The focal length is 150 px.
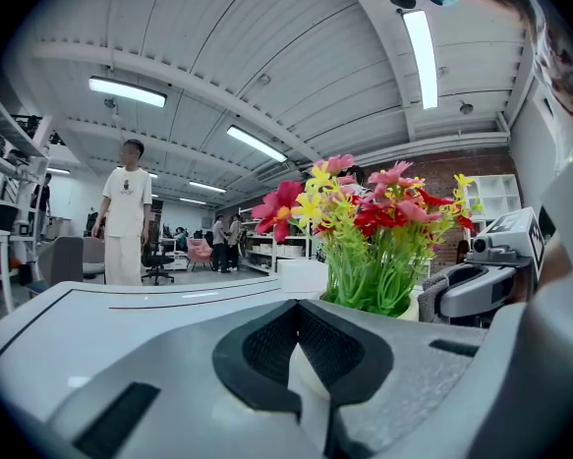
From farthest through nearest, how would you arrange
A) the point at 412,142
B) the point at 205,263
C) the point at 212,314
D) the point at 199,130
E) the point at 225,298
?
1. the point at 205,263
2. the point at 199,130
3. the point at 412,142
4. the point at 225,298
5. the point at 212,314

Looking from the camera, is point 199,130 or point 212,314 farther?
point 199,130

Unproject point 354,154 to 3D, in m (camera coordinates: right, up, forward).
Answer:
(1.537, 1.717, 2.990)

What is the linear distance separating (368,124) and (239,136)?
218.6 centimetres

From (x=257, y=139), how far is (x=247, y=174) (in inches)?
79.60

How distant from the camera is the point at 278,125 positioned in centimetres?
228.2

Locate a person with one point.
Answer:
(127,214)

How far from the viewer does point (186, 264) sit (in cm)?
341.1

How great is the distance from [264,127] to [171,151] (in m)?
2.376

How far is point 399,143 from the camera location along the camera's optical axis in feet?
7.409

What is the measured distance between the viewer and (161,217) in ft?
15.384

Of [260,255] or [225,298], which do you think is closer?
[225,298]

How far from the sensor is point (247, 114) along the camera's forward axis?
1890 mm

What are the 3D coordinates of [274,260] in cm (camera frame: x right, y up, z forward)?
(-29.3, -77.7, 362.6)

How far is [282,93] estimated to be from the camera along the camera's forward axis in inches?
65.93

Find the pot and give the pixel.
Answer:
(411, 307)

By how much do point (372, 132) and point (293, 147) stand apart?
5.023 feet

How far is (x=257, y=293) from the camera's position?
361 mm

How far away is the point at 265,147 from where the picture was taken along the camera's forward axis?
97.17 inches
